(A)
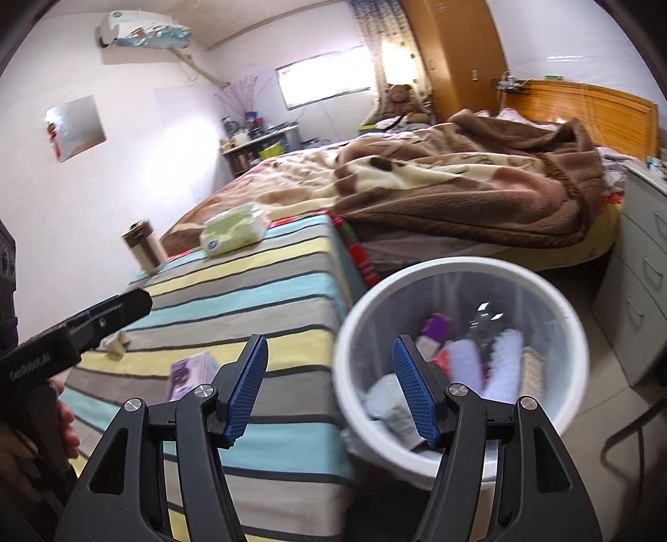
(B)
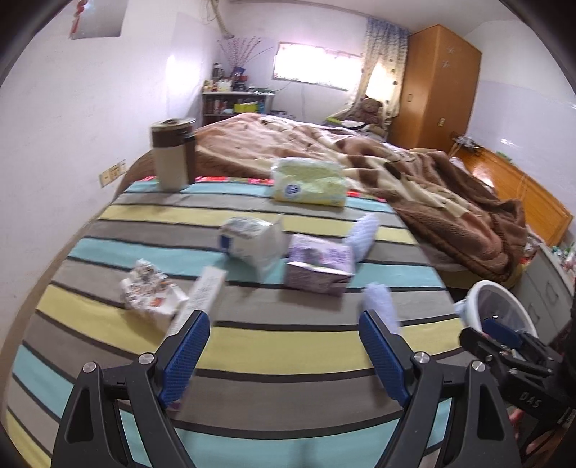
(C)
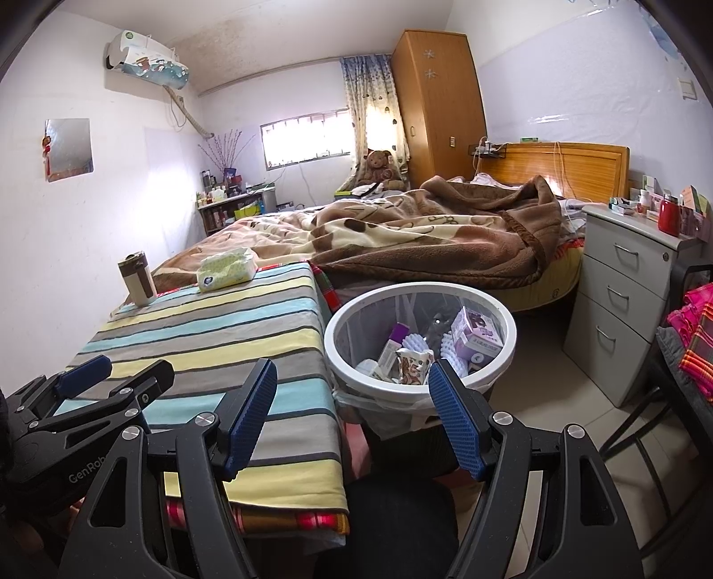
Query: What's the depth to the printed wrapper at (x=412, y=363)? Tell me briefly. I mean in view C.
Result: 307mm, roughly.
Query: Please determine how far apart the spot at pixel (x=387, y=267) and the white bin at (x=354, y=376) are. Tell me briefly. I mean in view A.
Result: Roughly 386mm in a straight line.
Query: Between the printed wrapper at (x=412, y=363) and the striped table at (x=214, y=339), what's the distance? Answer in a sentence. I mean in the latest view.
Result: It's about 290mm.
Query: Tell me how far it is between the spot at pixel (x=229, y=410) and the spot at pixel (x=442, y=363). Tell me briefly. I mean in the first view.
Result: About 242mm.
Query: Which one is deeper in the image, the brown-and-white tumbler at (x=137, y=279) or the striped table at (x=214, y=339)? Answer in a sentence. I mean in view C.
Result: The brown-and-white tumbler is the more distant one.
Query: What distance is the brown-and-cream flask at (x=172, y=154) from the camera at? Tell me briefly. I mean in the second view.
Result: Approximately 314mm.
